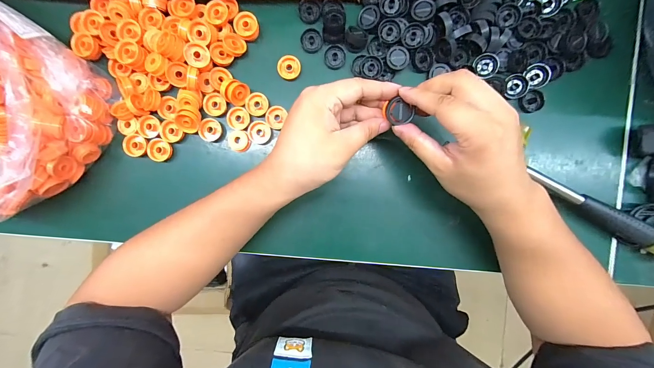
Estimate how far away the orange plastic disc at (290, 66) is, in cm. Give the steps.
Opposite edges: (288, 54), (289, 80)
Actual size ~ 3.0 cm
Size in the image = sqrt((289 - 288)**2 + (80 - 54)**2) = 26 px
Focal length ~ 280 px
Distance = focal length * actual size / size in the image = 280 * 3.0 / 26 = 32.3 cm
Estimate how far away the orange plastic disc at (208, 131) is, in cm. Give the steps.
Opposite edges: (197, 130), (222, 130)
Actual size ~ 2.9 cm
Size in the image = 222 - 197 = 25 px
Distance = focal length * actual size / size in the image = 280 * 2.9 / 25 = 32.5 cm
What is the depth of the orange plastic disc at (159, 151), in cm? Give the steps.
Opposite edges: (146, 150), (172, 150)
Actual size ~ 3.1 cm
Size in the image = 172 - 146 = 26 px
Distance = focal length * actual size / size in the image = 280 * 3.1 / 26 = 33.4 cm
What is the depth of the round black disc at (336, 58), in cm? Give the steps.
Opposite edges: (335, 44), (335, 69)
Actual size ~ 2.9 cm
Size in the image = 69 - 44 = 25 px
Distance = focal length * actual size / size in the image = 280 * 2.9 / 25 = 32.5 cm
